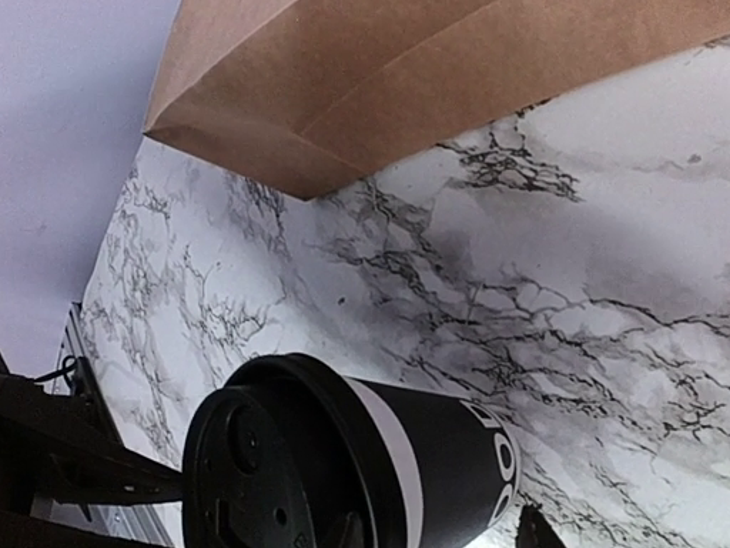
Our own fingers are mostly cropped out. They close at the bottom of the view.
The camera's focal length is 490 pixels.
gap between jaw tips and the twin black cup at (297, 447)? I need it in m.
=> My estimate: 0.039 m.
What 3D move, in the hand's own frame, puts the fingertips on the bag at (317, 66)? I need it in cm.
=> Shift 5.0 cm to the left, 8.8 cm up and 15.3 cm forward.
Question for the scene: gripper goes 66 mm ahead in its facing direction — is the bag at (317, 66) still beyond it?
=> yes
